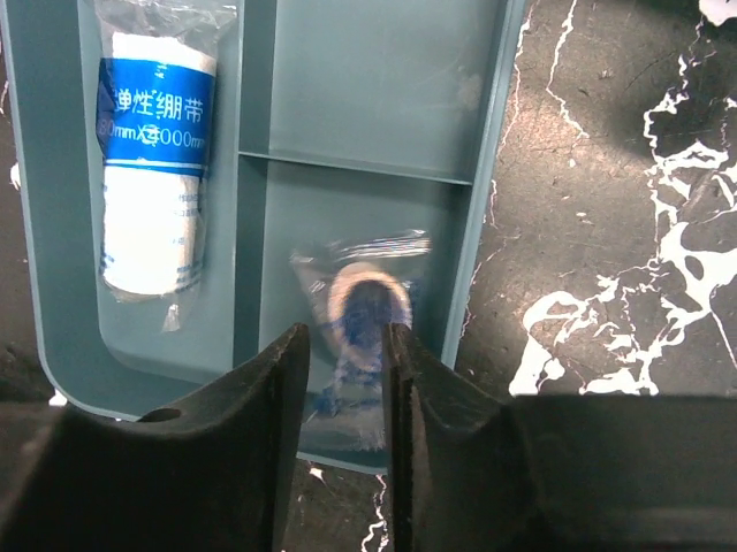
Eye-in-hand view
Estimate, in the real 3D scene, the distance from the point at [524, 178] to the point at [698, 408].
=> 131 millimetres
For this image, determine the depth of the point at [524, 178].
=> 154 millimetres
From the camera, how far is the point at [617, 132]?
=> 146 millimetres
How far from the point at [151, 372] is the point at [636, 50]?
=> 220 millimetres
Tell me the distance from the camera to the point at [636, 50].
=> 138 millimetres
